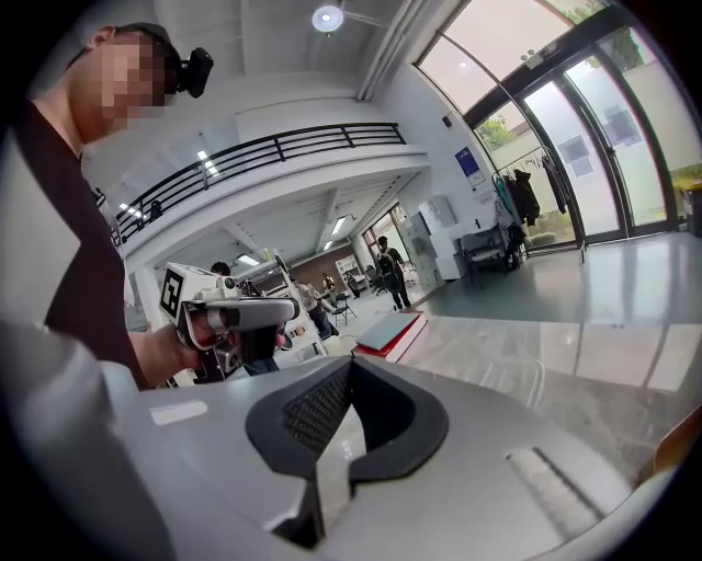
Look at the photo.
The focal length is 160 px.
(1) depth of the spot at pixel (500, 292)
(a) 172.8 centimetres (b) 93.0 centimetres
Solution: (a)
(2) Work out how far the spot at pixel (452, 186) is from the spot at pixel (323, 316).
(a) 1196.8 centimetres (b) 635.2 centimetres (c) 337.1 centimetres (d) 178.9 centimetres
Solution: (c)
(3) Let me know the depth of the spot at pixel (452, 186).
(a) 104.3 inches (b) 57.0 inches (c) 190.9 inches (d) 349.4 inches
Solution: (a)
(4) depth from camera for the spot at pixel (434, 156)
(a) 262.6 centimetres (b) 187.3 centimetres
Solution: (a)
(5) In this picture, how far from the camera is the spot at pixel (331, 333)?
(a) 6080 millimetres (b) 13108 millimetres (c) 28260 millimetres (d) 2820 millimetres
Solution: (d)
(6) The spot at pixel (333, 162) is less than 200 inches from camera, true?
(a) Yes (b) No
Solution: (a)
